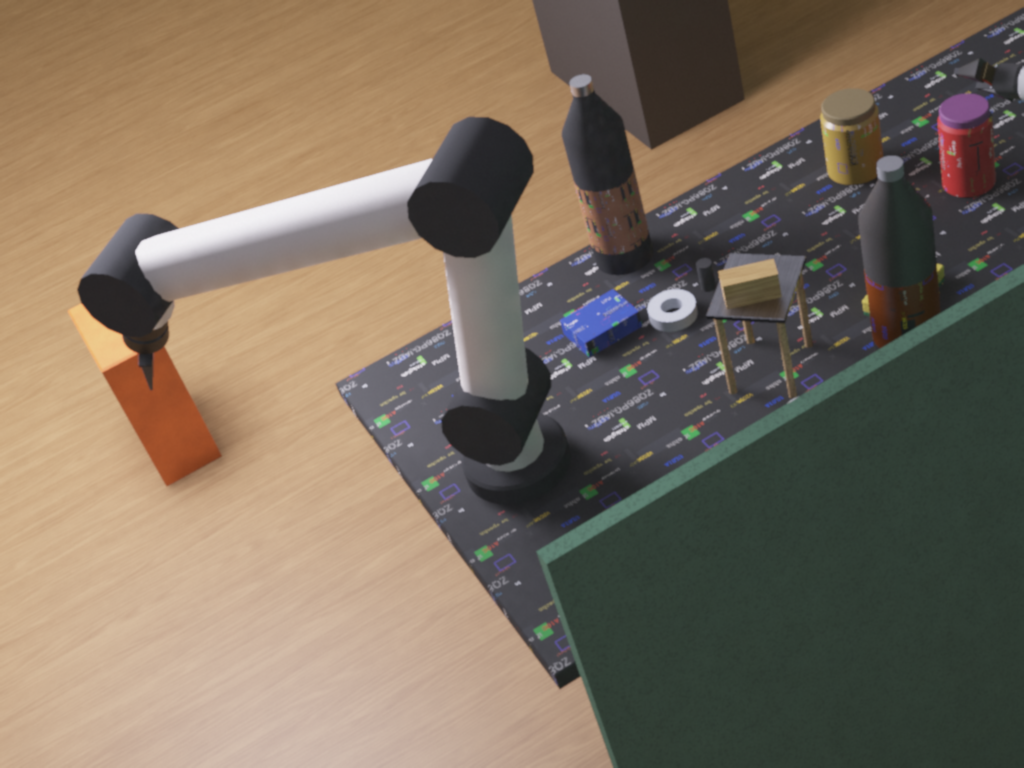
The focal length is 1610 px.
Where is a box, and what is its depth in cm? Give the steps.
Location: (601, 323)
Edges: (571, 340), (631, 305)
Span in pixels = √((631 − 571)² + (340 − 305)²) = 69 px
True span ≈ 9.9 cm
Distance from the camera = focal length × true span / span in pixels = 1610 × 9.9 / 69 = 231.0 cm
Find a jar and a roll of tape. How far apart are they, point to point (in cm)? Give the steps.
Jar: pixel (966, 145), depth ≈ 223.2 cm
Roll of tape: pixel (674, 318), depth ≈ 223.7 cm
Gap across the image ≈ 47.0 cm
Depth gap = 223.7 − 223.2 = 0.5 cm
Distance = √(gap across the image² + depth gap²) = √(47.0² + 0.5²) = 47.0 cm
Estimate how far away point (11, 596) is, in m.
3.081
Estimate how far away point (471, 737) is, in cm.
258.6
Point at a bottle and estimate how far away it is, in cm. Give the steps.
Location: (898, 255)
Edges: (863, 256), (934, 247)
Span in pixels = √((934 − 863)² + (256 − 247)²) = 72 px
True span ≈ 8.4 cm
Distance from the camera = focal length × true span / span in pixels = 1610 × 8.4 / 72 = 187.8 cm
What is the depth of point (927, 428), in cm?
166.8
